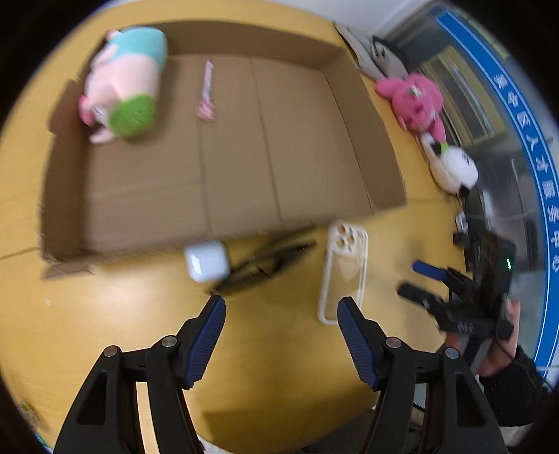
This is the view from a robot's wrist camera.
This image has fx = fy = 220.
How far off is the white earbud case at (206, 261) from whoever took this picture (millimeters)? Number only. 230
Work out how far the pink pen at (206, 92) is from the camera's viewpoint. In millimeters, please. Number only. 259
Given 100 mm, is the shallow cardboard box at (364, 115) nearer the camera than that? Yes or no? No
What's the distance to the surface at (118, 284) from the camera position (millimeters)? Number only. 198
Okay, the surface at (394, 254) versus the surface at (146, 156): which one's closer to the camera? surface at (146, 156)
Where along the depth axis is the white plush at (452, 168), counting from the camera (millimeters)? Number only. 398
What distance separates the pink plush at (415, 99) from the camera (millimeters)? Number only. 371
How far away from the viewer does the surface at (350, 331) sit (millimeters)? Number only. 92
